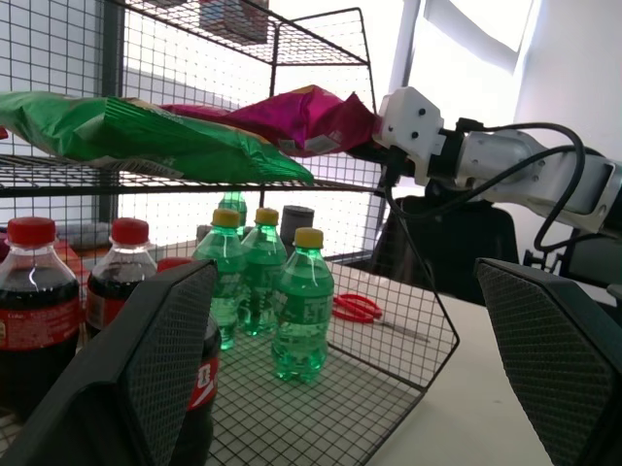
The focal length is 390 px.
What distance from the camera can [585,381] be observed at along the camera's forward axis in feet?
0.20

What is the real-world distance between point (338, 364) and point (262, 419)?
4.89 inches

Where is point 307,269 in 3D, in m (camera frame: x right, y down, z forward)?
(-0.001, 0.034, 0.384)

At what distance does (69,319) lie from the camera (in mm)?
294

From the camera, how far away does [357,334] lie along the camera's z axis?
1.661 ft

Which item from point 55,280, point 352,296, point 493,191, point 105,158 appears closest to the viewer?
point 105,158

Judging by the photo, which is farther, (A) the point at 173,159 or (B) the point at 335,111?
(B) the point at 335,111

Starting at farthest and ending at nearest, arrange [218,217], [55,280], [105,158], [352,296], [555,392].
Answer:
[352,296]
[218,217]
[55,280]
[105,158]
[555,392]

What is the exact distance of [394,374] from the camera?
0.42 m

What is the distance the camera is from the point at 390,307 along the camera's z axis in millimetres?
631

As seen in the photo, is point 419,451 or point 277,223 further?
point 277,223

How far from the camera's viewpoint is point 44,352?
0.28m

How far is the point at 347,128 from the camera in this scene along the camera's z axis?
323 mm

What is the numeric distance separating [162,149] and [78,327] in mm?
193

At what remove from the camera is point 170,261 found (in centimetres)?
25.5

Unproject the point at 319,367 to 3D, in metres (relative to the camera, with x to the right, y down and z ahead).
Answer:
(0.011, 0.141, 0.406)

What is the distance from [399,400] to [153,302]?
363 mm

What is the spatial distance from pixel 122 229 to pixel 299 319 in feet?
0.61

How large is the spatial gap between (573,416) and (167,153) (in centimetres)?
20.7

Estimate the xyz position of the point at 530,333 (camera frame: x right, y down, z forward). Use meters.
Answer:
(0.046, 0.020, 0.079)

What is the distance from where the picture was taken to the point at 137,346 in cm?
6.1

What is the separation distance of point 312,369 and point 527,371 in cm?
34.2

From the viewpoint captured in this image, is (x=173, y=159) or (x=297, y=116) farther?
(x=297, y=116)
